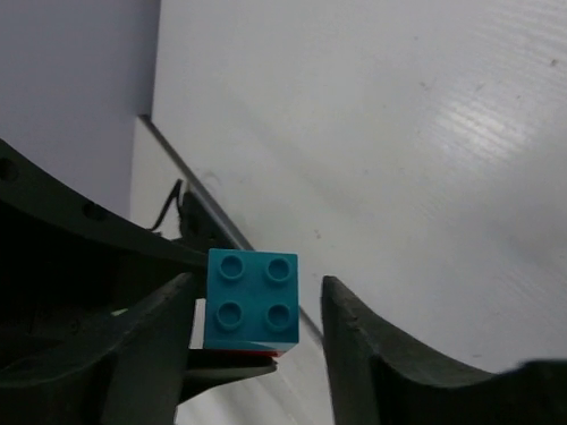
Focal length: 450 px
Which is the more faraway one, point [271, 190] or the cyan brick at [252, 298]?
a: the cyan brick at [252, 298]
b: point [271, 190]
b
Point [391, 334] — depth?
a: 9.2 centimetres
b: 14.6 centimetres
c: 23.3 centimetres
d: 37.2 centimetres
a
Out of point [229, 184] and point [135, 13], which is closer in?
a: point [135, 13]
b: point [229, 184]
b
Is the camera more than 60 centimetres away from point [309, 25]?
a: No
b: Yes
a
Which is nearest the camera out of point [305, 268] and point [92, 230]?
a: point [305, 268]
b: point [92, 230]
b
